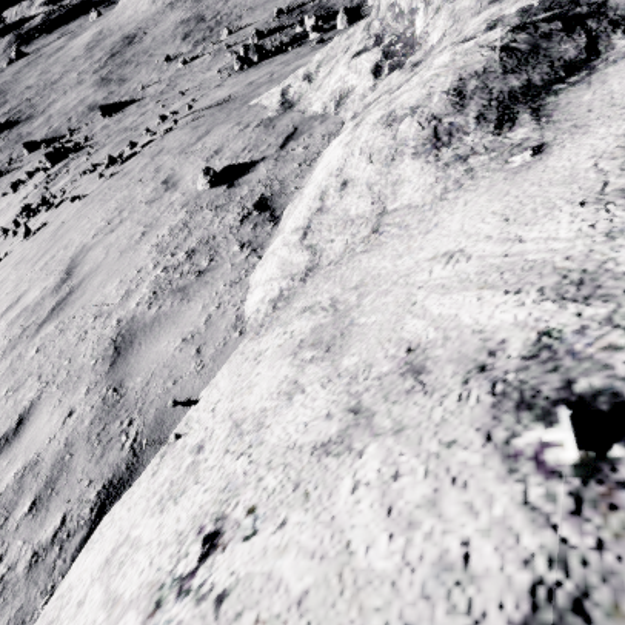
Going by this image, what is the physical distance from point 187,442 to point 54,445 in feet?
5.07

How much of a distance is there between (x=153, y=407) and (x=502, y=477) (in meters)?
2.68

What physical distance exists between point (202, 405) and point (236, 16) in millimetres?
71659

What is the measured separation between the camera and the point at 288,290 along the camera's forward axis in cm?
360

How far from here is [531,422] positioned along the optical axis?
4.64 feet

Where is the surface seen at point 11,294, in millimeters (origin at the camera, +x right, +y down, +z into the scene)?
(-5247, -337, 8372)

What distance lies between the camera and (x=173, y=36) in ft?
232

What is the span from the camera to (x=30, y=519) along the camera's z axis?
128 inches

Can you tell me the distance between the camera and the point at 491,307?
1.93 meters

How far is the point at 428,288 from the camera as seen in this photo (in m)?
2.34

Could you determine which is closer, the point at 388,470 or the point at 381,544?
the point at 381,544

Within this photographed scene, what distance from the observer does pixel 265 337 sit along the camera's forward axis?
3.27 m

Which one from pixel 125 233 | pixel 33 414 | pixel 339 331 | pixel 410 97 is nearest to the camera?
pixel 339 331

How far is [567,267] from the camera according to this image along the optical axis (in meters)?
1.87

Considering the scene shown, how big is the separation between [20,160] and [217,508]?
194 ft

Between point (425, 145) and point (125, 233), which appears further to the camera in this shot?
point (125, 233)

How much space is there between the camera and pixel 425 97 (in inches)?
153

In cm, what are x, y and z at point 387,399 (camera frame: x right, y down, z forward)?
(27, 31, 188)

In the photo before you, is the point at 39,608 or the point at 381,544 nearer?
the point at 381,544

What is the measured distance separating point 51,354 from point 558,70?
5.32m

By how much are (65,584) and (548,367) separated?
2.57 m

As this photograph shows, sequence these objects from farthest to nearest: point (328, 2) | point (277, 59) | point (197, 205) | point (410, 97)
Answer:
point (328, 2)
point (277, 59)
point (197, 205)
point (410, 97)

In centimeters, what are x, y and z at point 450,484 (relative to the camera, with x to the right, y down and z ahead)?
(37, 45, 141)
